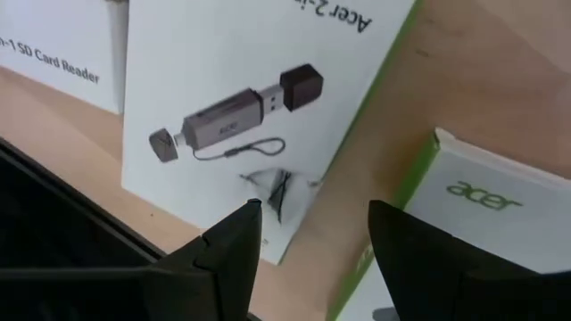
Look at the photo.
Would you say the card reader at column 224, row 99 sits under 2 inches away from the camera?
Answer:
No.
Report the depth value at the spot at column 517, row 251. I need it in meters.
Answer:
0.097
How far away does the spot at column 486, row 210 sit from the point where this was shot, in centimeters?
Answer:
9.4
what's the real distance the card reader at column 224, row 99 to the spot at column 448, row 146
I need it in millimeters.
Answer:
75
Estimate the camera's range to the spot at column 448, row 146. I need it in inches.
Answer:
3.5
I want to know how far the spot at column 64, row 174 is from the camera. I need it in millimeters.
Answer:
163
